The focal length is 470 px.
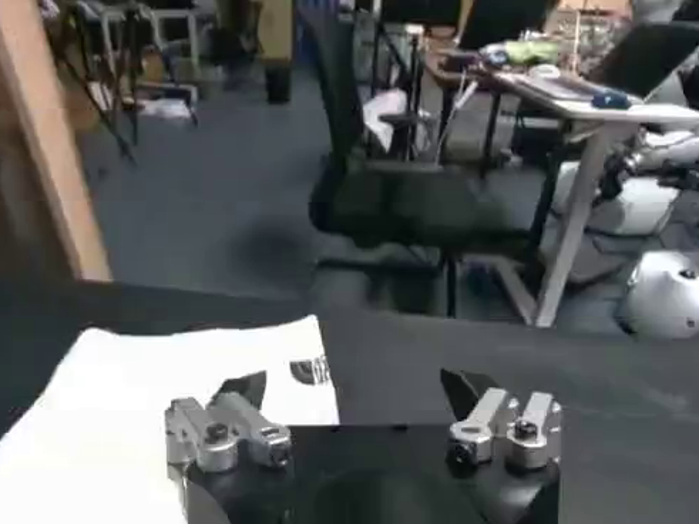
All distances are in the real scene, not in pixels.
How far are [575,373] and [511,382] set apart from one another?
0.05 meters

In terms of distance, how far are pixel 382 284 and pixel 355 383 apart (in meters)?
1.75

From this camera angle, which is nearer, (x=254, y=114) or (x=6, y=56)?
(x=6, y=56)

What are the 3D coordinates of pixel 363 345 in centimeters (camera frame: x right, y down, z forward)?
(1.1, 6.4, 35.6)

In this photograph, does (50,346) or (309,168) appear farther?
(309,168)

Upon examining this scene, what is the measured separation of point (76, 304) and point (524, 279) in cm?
202.7

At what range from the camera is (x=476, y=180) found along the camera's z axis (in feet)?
10.57

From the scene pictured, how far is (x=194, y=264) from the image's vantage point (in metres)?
2.14

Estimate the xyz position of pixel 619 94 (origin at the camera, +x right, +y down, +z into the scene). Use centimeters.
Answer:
(73.4, -45.3, 128.0)

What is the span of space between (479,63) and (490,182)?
4.291 ft

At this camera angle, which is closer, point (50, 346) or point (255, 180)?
point (50, 346)

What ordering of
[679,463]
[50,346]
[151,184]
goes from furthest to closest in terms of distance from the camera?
[151,184] > [50,346] > [679,463]

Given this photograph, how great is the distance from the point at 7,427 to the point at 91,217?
1106 millimetres

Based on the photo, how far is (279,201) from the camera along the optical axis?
9.234 feet

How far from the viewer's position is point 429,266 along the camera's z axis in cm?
219.1

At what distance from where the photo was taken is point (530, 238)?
240.6 centimetres

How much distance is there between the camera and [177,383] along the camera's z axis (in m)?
0.31

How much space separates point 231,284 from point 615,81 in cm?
161.1

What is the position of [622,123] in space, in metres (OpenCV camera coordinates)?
(0.727, -0.369, 1.255)

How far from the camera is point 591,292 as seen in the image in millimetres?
2072

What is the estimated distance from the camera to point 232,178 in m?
3.08

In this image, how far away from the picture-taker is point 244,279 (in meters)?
2.04

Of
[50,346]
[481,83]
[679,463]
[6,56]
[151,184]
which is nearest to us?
[679,463]
